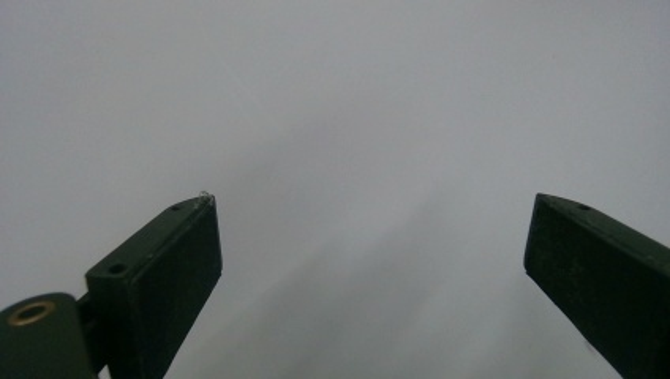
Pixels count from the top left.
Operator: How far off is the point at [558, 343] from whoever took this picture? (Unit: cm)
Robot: 11.6
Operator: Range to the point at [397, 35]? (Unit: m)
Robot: 0.207
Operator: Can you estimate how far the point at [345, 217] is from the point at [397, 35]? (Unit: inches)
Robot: 5.0
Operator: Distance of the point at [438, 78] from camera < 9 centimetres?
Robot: no
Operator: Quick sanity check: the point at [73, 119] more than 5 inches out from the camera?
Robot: yes
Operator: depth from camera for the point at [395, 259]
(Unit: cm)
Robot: 13.5
